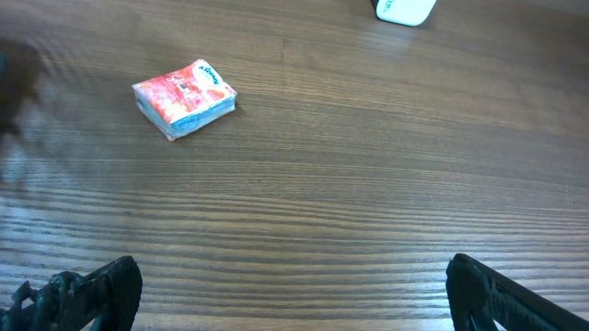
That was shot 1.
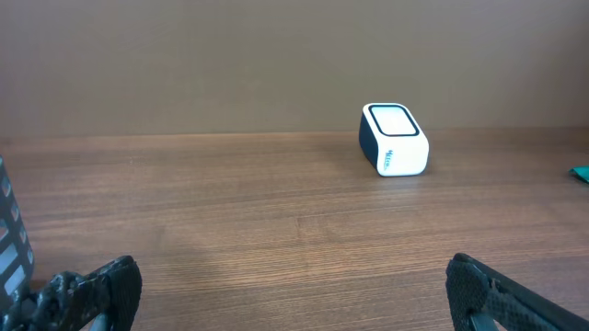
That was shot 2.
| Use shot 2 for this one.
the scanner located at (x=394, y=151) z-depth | 469 mm |
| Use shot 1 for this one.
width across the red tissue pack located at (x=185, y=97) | 76 mm |
